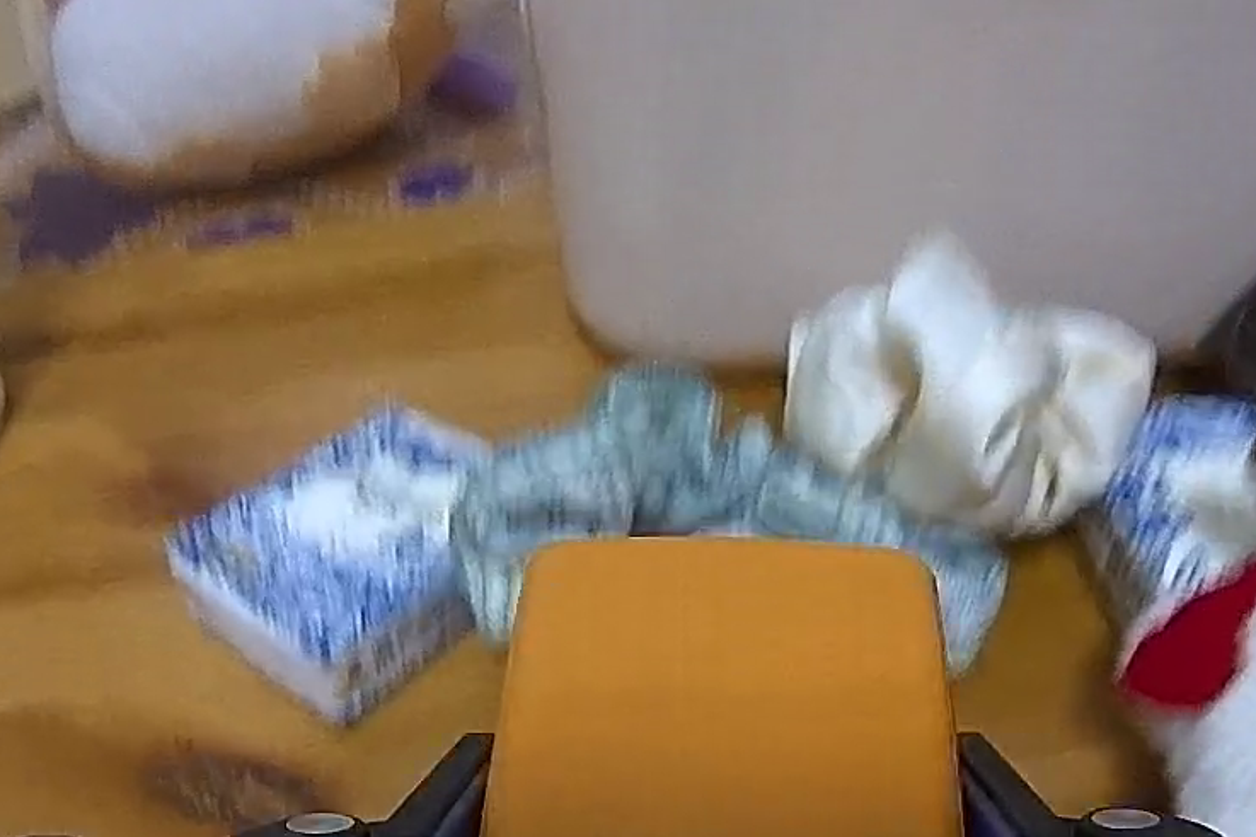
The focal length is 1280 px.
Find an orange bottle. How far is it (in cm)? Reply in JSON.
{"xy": [721, 776], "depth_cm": 11.8}
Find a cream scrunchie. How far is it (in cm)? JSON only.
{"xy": [968, 384], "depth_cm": 20.1}
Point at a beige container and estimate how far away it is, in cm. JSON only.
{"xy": [1071, 60], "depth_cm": 23.6}
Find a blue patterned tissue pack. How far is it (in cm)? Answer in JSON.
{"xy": [321, 571], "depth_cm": 22.3}
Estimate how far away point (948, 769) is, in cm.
12.0
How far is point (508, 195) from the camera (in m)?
0.375
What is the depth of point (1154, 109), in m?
0.244
